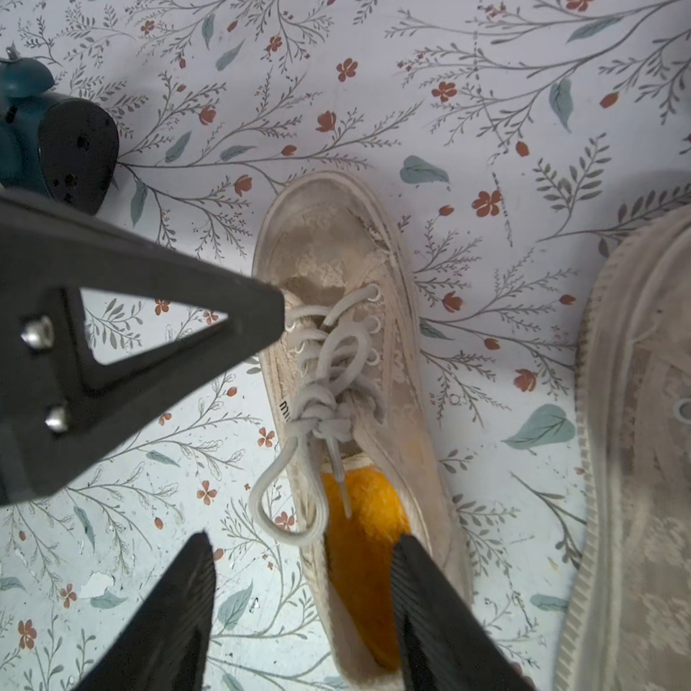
Prompt: In OpenGL-style texture coordinates with v = 0 at the bottom of the image, which has the smaller v, the orange insole located at (358, 526) or the teal clock located at (16, 137)?
Response: The orange insole.

Prompt: To carry the orange insole located at (358, 526) over to the teal clock located at (16, 137), should the arm head toward the right side of the frame?
Response: No.

Prompt: Which way would a fan aimed from the orange insole located at (358, 526) at the teal clock located at (16, 137) push the air, left or right as seen by the camera?
Response: Left.

Prompt: A robot reported the teal clock located at (16, 137) as the more distant object compared with the orange insole located at (358, 526). Was that report accurate?
Response: Yes.

